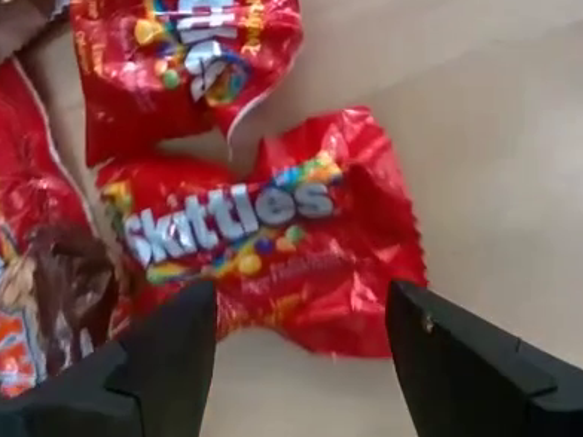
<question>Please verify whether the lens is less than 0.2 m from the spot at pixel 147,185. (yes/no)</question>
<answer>Yes</answer>
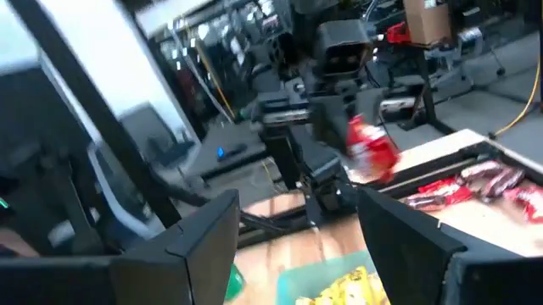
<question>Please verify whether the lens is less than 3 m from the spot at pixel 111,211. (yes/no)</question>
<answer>Yes</answer>
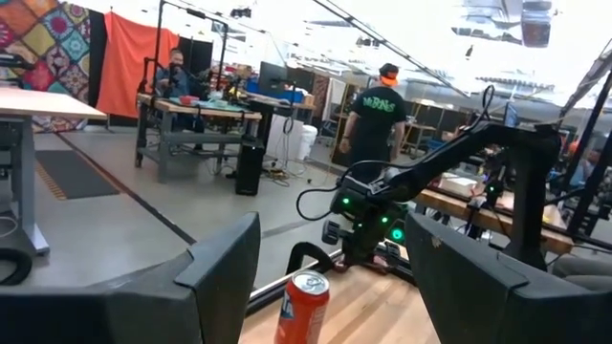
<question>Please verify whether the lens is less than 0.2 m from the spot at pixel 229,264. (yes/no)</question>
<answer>Yes</answer>
